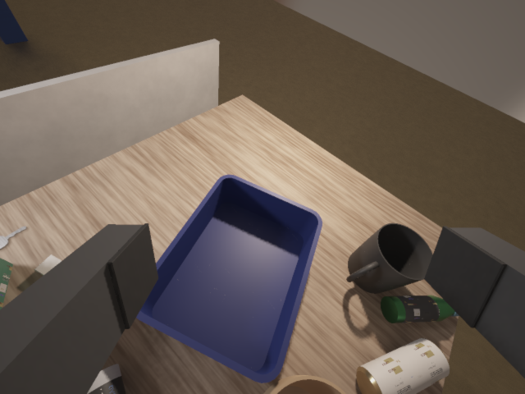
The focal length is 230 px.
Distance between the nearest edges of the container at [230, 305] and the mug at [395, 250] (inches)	2.9 inches
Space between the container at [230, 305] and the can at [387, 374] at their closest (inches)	4.9 inches
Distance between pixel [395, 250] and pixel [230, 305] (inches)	12.9 inches
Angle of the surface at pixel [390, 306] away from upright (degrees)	0°
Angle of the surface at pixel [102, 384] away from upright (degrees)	62°
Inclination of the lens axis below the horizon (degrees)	53°
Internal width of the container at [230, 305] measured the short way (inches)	7.4 inches
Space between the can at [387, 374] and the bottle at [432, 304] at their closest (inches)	0.9 inches
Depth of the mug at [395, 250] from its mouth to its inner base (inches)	4.3 inches
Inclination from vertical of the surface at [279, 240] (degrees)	90°
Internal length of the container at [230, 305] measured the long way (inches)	9.7 inches
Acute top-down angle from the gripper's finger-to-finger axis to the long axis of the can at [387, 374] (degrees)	17°
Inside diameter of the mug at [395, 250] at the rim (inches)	3.7 inches
